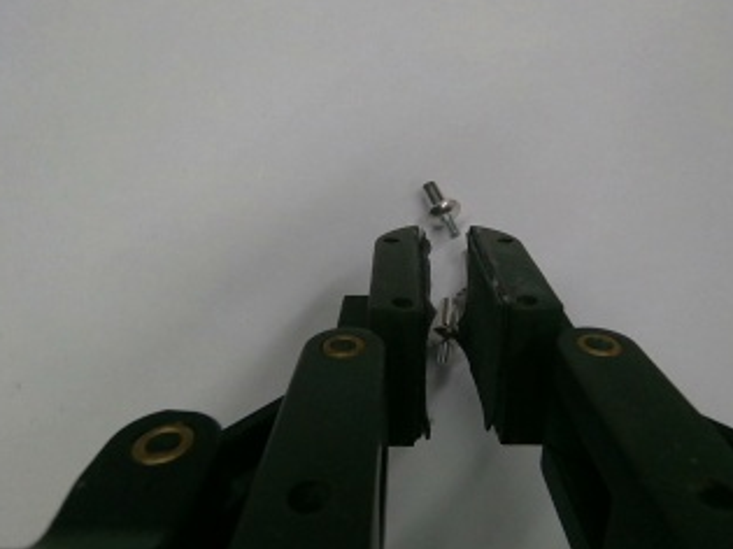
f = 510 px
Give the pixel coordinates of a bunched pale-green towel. Not in frame.
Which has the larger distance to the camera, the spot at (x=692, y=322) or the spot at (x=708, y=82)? The spot at (x=708, y=82).
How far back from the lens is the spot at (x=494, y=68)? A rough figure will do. About 6 in.
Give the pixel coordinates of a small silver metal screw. (x=445, y=331)
